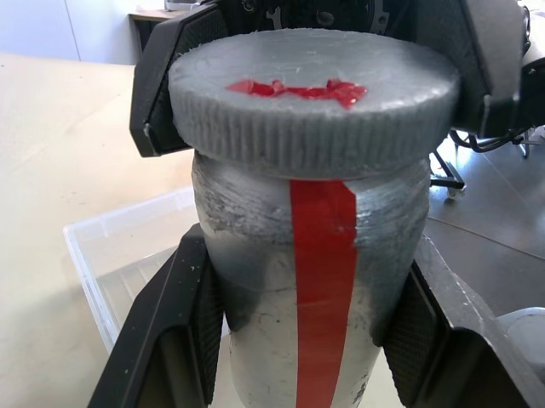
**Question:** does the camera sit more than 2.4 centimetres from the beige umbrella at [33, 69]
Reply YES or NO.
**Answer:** I can't answer that: there isn't a beige umbrella in the photo.

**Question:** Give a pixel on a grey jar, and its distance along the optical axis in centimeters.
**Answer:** [298, 281], 5.8 centimetres

